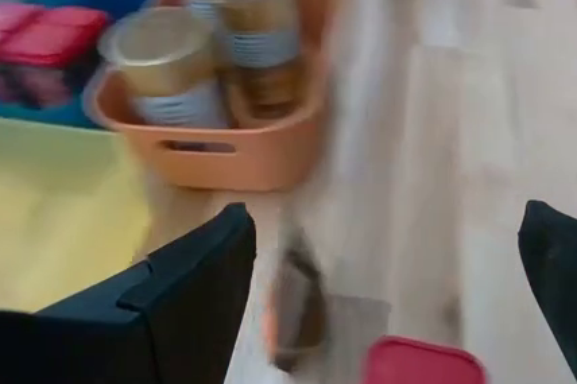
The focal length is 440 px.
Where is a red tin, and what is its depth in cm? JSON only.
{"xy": [423, 365], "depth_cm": 16.8}
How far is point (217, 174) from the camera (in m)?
0.299
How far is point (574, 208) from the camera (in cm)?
30.9
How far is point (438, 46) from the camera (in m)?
0.435
